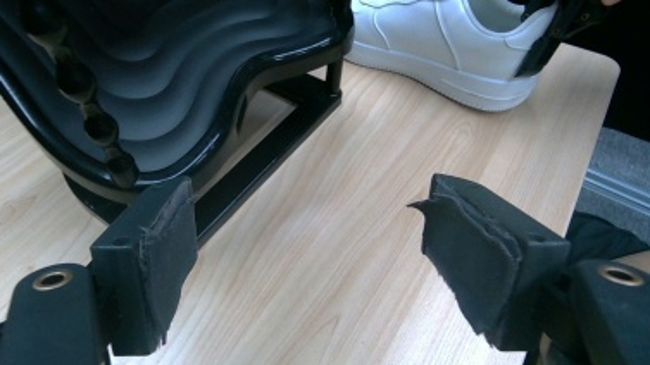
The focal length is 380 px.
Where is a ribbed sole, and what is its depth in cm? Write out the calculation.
Position in the image: (490, 95)
Edge pixels: (353, 63), (526, 96)
Size in the image = sqrt((526 - 353)^2 + (96 - 63)^2) = 176 px
Actual size ≈ 19.1 cm
Depth = focal length * actual size / size in the image = 380 * 19.1 / 176 = 41.2 cm
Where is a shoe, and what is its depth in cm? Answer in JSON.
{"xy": [456, 43], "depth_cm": 37.3}
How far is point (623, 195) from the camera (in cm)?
107.1
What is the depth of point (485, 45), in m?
0.356
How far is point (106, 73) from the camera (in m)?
0.244
